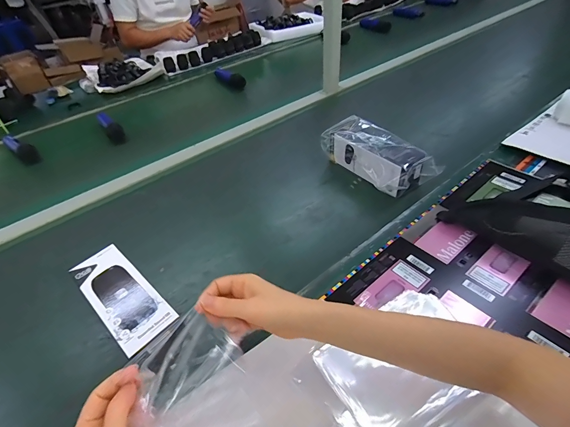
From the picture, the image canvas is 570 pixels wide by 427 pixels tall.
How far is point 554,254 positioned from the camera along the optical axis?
0.48 m

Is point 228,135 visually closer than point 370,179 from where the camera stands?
No

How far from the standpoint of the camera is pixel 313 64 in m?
1.55

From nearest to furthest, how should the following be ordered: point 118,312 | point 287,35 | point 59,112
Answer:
point 118,312
point 59,112
point 287,35

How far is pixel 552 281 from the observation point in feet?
1.58

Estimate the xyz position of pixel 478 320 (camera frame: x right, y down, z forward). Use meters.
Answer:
(0.267, 0.148, 0.449)

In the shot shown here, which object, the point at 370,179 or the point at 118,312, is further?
the point at 370,179

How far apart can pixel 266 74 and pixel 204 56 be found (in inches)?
11.53

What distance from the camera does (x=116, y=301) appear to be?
0.44m

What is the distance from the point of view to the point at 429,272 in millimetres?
511

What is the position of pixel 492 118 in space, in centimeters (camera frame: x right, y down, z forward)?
(64.7, -29.5, 101.3)

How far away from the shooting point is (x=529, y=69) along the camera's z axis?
1.29 meters

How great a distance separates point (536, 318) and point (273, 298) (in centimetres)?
37.3

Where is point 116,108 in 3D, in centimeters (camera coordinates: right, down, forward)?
(-60.1, -37.4, 112.0)

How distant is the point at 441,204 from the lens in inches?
24.02

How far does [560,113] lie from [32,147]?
141.0 cm

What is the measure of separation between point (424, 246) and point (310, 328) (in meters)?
0.30

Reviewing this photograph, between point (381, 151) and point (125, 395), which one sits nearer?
point (125, 395)

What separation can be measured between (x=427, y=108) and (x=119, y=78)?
1.17 meters

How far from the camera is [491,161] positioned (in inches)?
27.19

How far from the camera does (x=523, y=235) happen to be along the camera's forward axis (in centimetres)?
51.0

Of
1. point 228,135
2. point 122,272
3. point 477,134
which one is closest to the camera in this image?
point 122,272

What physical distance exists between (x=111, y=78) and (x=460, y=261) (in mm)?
1353
